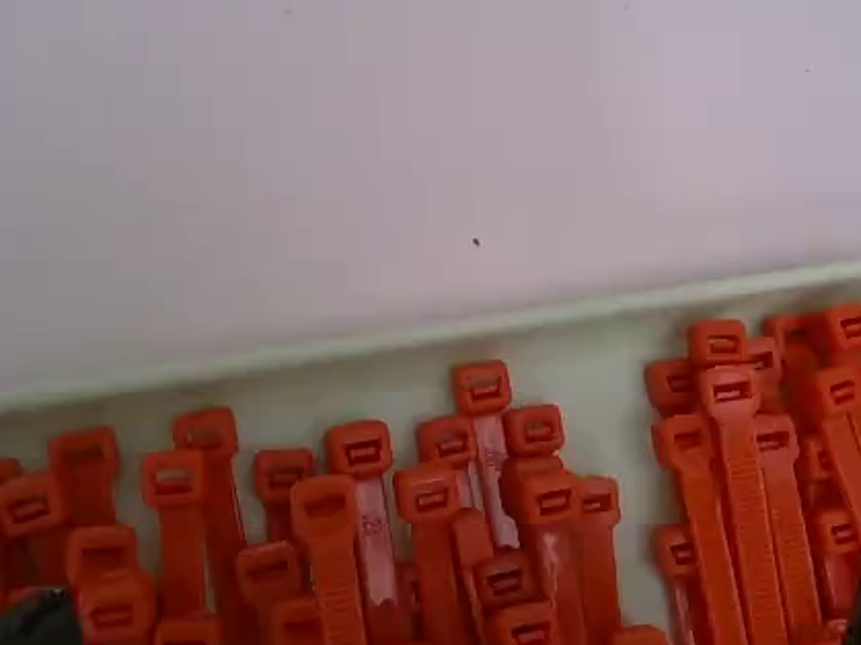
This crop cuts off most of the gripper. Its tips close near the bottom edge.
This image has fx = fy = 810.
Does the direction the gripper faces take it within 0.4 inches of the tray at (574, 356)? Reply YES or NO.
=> NO
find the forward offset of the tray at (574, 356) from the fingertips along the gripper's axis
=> 57 millimeters
